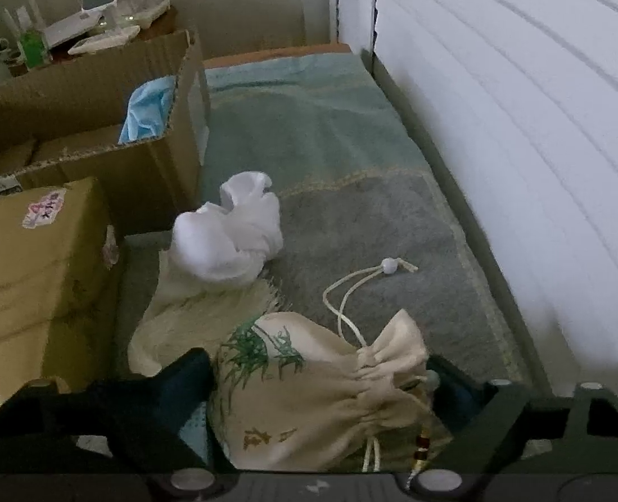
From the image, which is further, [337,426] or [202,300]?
[202,300]

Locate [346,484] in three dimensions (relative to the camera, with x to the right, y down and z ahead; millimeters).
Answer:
(5, 33, 53)

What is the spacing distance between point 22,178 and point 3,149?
0.590 feet

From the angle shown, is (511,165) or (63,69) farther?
(63,69)

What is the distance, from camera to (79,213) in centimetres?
16.3

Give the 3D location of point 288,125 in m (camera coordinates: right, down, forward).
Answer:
(-0.015, -0.088, 0.284)

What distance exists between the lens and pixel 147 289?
20.4 centimetres

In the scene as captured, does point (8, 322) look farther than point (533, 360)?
No

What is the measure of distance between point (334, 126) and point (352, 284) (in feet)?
0.436

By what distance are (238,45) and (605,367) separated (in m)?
0.937

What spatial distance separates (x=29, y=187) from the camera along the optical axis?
0.591 ft

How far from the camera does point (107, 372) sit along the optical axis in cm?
16.8

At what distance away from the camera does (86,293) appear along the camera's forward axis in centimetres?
16.0

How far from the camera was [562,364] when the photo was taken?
0.511 feet

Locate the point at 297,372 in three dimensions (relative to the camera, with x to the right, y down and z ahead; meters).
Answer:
(-0.003, 0.035, 0.117)

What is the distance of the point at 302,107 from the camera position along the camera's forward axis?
30.0cm

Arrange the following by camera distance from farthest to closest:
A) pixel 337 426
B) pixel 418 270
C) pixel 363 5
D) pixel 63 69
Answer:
pixel 363 5
pixel 63 69
pixel 418 270
pixel 337 426

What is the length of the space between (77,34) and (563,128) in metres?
0.814

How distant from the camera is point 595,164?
124 mm

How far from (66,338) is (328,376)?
0.324 ft

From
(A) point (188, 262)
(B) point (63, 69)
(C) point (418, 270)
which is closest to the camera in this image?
(A) point (188, 262)

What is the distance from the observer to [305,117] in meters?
0.291

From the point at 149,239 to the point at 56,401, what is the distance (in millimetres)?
159
